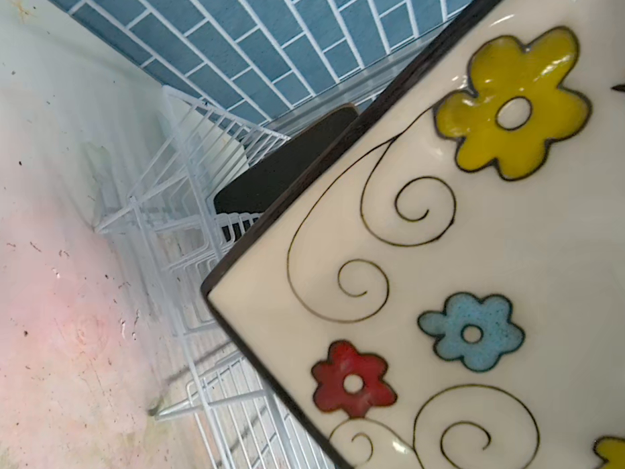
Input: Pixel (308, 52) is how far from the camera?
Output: 68.1 cm
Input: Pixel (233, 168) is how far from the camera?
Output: 67.9 cm
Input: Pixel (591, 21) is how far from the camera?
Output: 19.2 cm
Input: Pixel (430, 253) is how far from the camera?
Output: 22.5 cm
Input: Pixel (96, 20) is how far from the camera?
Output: 46.2 cm
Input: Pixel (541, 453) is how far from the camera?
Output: 24.0 cm
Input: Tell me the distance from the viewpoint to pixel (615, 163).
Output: 21.0 cm
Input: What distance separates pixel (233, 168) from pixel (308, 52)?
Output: 18.8 cm
